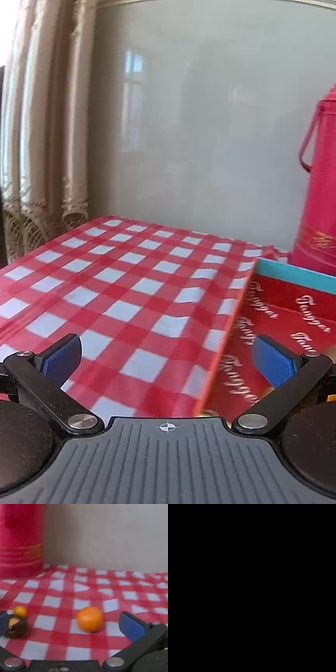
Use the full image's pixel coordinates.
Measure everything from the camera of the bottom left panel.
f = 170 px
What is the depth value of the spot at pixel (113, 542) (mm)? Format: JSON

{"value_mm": 497}

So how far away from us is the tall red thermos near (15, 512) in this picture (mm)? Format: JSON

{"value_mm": 311}

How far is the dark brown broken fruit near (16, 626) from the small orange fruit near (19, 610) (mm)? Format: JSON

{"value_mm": 54}

